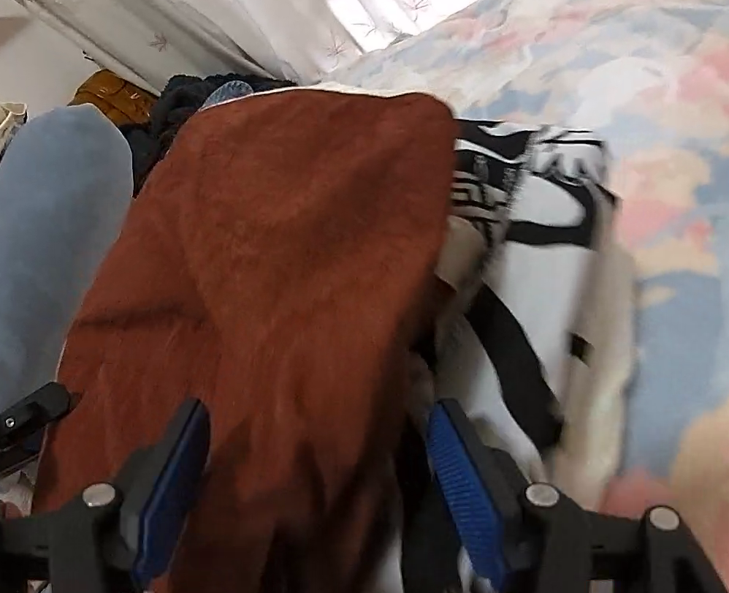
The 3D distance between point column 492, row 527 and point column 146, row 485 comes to seven centimetres.
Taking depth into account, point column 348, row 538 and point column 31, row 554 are seven centimetres apart.
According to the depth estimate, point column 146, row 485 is seven centimetres from the camera.
